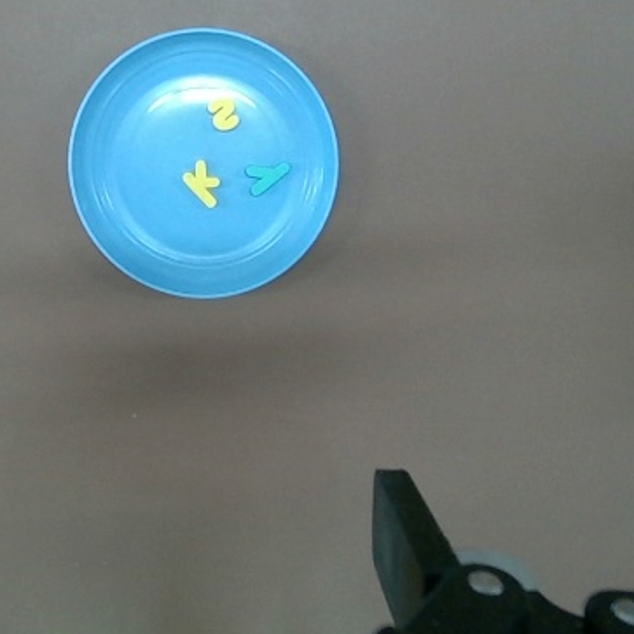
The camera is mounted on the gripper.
> What advance is still needed to bring the fingertips level with the blue plate at <203, 142>, in centimeters?
35.5
> vertical offset of the blue plate at <203, 142> from the tool axis in the gripper's own frame, in centimeters? Count up as positive.
9.7
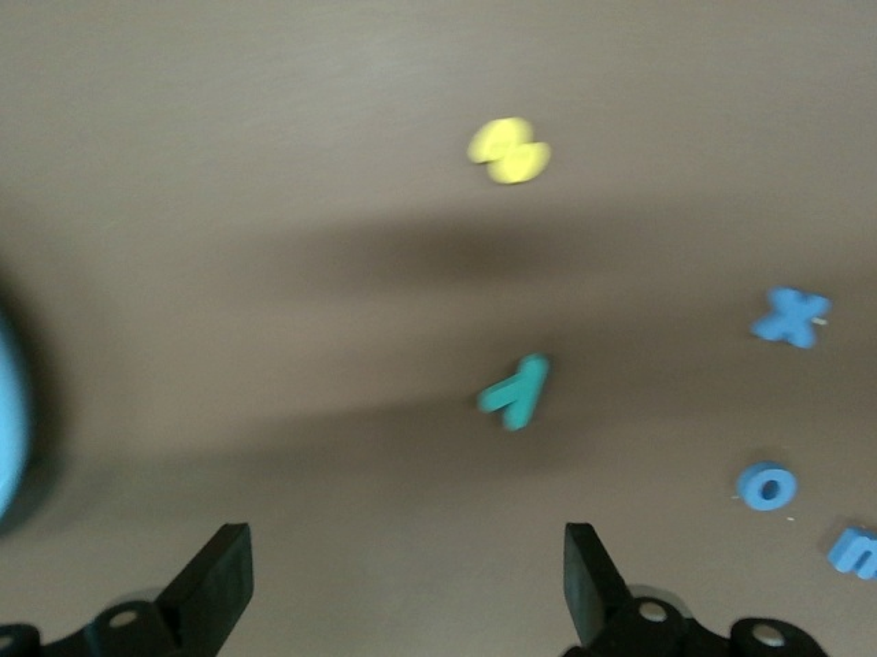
> What advance is still needed to bring the fingertips level with the blue plate at <14, 379>, in centimeters?
4.6
> vertical offset of the blue plate at <14, 379> from the tool axis in the gripper's own frame, in centimeters? Positive means up.
4.1
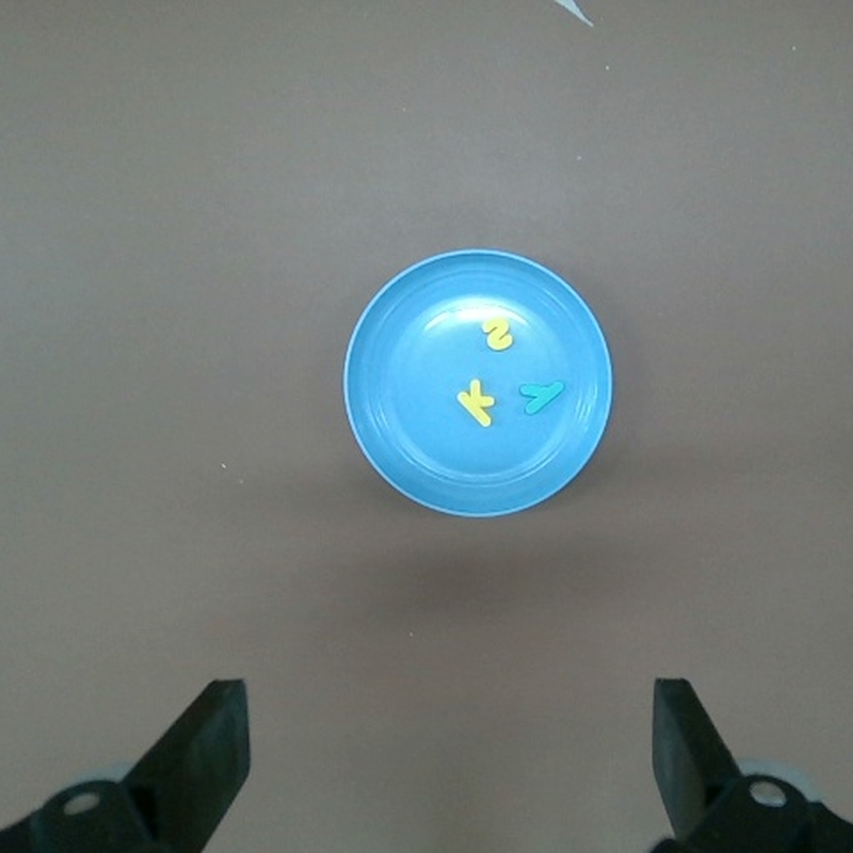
> What advance is still needed to bring the fingertips level with the blue plate at <477, 365>, in centimeters?
36.7
> vertical offset of the blue plate at <477, 365> from the tool axis in the gripper's own frame, in centimeters? Positive means up.
8.3
